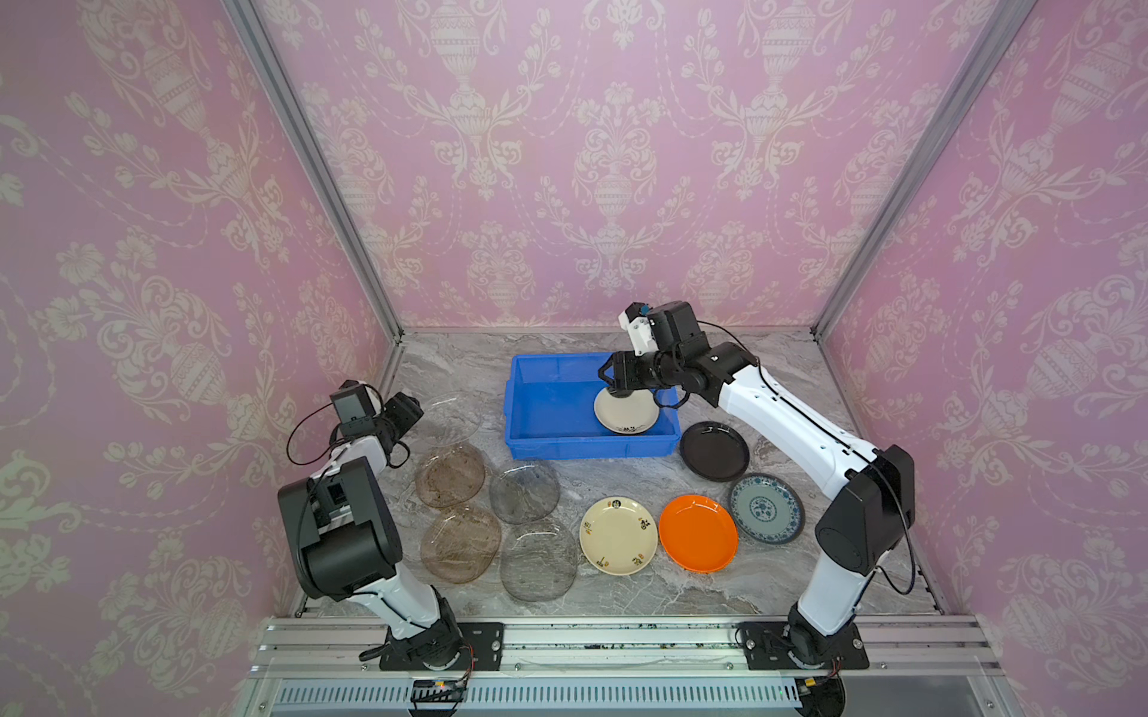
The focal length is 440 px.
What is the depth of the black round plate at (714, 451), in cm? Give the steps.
Actual span ≈ 14.7 cm
Edge pixels: (690, 426), (739, 476)
Apparent span = √((739 − 690)² + (476 − 426)²) = 70 px
Depth = focal length × actual span ÷ apparent span = 440 × 14.7 ÷ 70 = 92.4 cm
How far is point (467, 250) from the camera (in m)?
1.078
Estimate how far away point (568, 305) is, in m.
1.201
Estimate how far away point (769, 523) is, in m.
0.890
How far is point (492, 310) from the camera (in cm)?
122.4
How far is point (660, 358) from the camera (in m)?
0.700
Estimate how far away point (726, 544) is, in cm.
84.8
